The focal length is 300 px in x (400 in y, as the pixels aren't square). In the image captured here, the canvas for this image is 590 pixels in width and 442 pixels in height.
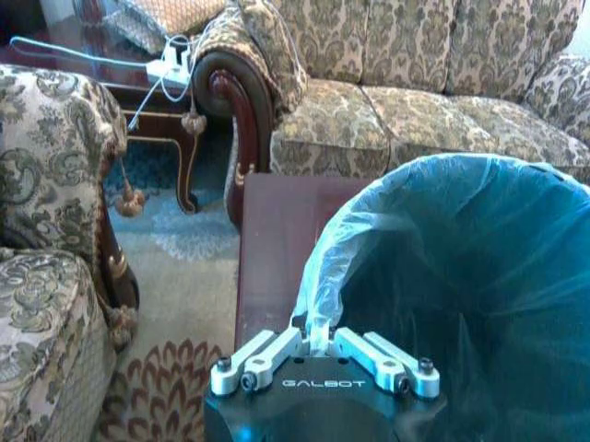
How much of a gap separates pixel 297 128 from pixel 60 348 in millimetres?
942

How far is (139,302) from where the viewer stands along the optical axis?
113.8 cm

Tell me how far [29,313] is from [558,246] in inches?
31.59

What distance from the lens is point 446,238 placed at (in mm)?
233

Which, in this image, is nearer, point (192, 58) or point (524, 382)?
point (524, 382)

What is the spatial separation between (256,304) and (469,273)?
407mm

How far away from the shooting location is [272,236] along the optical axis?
710 mm

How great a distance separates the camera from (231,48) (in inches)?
43.49

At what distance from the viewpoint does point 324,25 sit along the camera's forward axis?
1.60 m

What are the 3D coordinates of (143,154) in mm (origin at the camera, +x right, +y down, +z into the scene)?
(-732, -238, 1383)

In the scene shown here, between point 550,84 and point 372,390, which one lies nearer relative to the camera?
point 372,390

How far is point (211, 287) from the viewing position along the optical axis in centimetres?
122.1

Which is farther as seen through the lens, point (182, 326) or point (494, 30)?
point (494, 30)

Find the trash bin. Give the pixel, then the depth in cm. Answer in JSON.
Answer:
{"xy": [460, 277], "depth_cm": 25.0}

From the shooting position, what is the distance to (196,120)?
3.951ft

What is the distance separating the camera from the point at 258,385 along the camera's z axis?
0.12m

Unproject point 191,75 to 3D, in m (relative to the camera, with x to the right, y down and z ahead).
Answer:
(-0.418, -0.423, 1.140)

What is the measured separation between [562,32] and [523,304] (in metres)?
2.20
